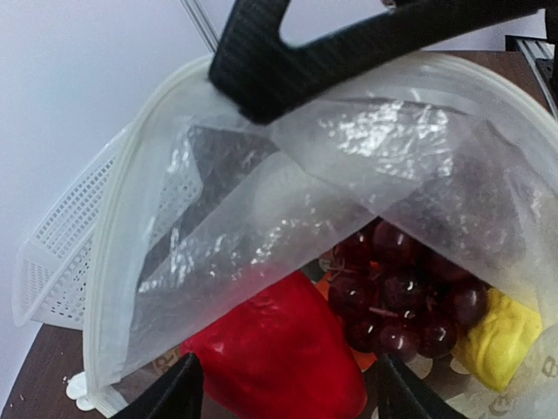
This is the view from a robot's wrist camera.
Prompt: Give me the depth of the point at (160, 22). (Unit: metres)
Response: Approx. 0.562 metres.

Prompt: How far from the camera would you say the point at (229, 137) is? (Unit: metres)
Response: Approx. 0.063 metres.

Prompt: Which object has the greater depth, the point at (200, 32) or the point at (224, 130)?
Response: The point at (200, 32).

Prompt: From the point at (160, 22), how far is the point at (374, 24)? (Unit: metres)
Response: Approx. 0.750 metres.

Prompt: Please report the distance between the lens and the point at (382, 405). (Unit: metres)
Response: Approx. 0.084 metres.

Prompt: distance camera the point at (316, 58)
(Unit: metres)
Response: Approx. 0.051 metres.

